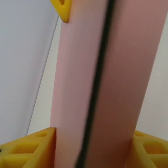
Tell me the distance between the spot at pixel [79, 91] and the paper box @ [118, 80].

approx. 1.8 cm

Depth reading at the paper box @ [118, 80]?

approx. 5.5 cm

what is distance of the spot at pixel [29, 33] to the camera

approx. 47.9 cm

